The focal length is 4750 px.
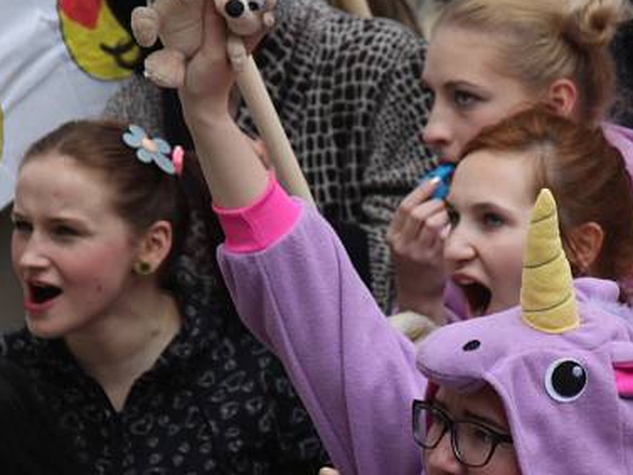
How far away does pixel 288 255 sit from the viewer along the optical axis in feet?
20.2

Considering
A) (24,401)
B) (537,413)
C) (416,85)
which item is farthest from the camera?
(416,85)

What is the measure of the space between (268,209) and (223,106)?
15 centimetres

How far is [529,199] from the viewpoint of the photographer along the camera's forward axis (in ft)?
22.9

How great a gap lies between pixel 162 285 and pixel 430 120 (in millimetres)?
536

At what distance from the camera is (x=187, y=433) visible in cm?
772

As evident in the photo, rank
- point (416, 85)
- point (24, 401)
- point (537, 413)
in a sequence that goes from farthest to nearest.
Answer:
point (416, 85) > point (24, 401) > point (537, 413)

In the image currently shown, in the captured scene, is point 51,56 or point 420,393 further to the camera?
point 51,56

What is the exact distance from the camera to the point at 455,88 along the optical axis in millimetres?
7892

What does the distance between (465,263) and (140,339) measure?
1.09 m

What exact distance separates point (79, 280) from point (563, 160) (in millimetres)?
1063

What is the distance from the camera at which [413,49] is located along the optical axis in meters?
8.72

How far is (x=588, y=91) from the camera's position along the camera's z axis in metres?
7.96

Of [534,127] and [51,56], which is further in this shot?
[51,56]

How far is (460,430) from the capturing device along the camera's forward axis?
19.3 ft

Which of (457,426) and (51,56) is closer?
(457,426)

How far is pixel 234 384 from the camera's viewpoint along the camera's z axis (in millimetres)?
7829

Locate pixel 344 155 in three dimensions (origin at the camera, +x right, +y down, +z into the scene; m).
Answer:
(0.05, -0.15, 8.67)

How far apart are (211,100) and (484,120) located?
172 centimetres

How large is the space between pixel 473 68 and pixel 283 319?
1732 mm

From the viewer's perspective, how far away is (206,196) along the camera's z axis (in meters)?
8.15

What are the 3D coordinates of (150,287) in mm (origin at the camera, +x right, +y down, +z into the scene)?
(-279, 83, 7986)

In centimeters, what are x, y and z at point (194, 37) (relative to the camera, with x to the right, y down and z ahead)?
(-16, -26, 611)
